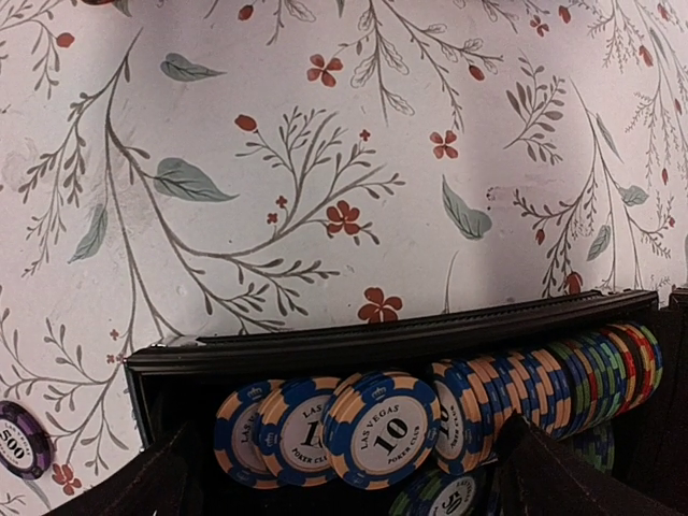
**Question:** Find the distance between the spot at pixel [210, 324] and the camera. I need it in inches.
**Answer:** 5 inches

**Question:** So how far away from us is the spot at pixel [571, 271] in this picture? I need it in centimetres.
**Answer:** 15 centimetres

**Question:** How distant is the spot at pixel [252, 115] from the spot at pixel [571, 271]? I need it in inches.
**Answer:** 6 inches

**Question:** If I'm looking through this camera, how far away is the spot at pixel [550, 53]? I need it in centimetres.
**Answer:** 14 centimetres

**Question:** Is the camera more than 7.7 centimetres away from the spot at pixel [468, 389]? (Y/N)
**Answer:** Y

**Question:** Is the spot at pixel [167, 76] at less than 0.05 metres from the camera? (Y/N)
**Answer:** N

